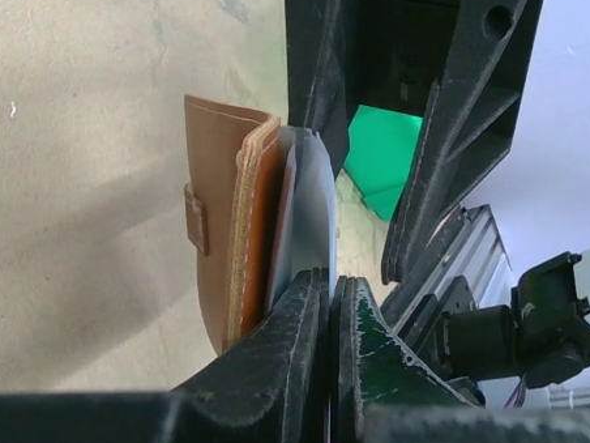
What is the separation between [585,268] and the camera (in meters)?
0.418

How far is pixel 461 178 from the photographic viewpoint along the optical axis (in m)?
0.192

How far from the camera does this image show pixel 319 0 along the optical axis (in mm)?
172

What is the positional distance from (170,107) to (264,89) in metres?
0.094

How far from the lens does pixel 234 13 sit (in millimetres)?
384

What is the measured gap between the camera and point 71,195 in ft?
0.834

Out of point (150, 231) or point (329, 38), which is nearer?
point (329, 38)

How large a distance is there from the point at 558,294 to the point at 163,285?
30.9 centimetres

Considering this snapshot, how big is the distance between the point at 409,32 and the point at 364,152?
9.28 inches

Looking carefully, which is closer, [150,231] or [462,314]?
[150,231]

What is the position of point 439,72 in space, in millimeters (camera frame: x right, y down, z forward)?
(54, -56, 204)

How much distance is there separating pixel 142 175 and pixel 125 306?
0.065m

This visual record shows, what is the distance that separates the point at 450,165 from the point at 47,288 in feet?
0.539

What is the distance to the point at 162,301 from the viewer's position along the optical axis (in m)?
0.281

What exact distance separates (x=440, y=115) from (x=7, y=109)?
177mm

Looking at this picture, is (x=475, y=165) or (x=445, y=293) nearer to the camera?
(x=475, y=165)

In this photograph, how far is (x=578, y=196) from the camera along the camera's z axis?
27.14 inches

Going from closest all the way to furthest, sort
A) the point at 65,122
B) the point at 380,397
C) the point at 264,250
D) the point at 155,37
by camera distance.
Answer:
1. the point at 380,397
2. the point at 264,250
3. the point at 65,122
4. the point at 155,37

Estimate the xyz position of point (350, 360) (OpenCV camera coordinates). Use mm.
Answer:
(9, 21, 87)

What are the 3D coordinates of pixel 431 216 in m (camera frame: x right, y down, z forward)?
(0.043, -0.002, 0.173)

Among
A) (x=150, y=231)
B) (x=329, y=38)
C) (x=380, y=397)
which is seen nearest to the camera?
(x=380, y=397)

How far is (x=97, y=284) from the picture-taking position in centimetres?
25.5

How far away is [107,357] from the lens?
25.0 cm
